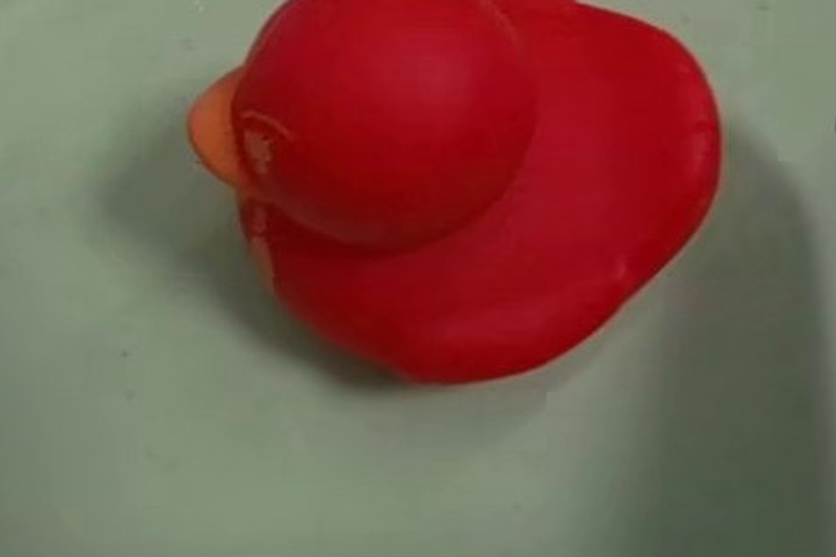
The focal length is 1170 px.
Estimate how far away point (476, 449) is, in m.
0.129
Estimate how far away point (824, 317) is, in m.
0.133
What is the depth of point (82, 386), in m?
0.133
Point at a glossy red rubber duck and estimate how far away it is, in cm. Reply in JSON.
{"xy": [478, 172], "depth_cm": 10.6}
